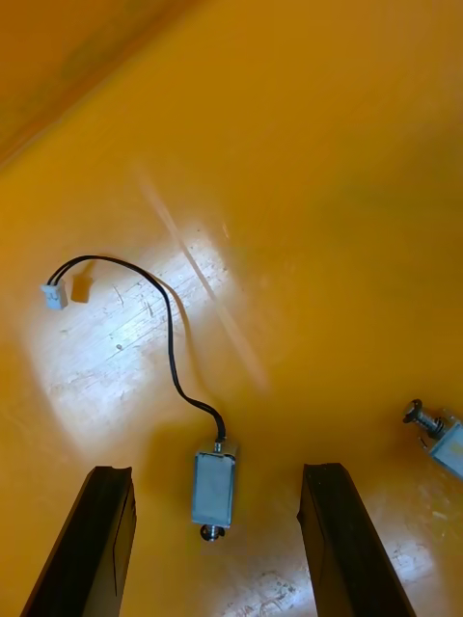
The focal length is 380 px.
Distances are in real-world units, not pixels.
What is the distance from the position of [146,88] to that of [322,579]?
130 millimetres

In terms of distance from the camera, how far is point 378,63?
9.5cm

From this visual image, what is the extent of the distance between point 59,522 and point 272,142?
0.14 meters

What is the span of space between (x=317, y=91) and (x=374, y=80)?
0.047 feet

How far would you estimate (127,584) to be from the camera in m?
0.12

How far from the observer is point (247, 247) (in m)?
0.10

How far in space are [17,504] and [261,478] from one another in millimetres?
84

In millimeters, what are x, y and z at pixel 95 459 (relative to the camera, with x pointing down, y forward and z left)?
(51, 119, 40)

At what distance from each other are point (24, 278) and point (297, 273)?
8.4cm

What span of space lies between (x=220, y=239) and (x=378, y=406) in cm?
6.3

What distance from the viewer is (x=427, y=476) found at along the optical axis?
0.10 metres

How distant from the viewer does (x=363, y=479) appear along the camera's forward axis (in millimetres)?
104

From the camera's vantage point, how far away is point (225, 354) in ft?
0.36

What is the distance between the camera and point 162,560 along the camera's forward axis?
118 millimetres

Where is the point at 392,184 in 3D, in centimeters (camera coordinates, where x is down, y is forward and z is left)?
(-3.0, 9.7, -4.4)

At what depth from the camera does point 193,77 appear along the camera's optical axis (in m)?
0.10

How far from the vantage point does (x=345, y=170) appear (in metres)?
0.10

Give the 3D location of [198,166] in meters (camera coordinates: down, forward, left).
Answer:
(-0.037, 0.106, 0.007)
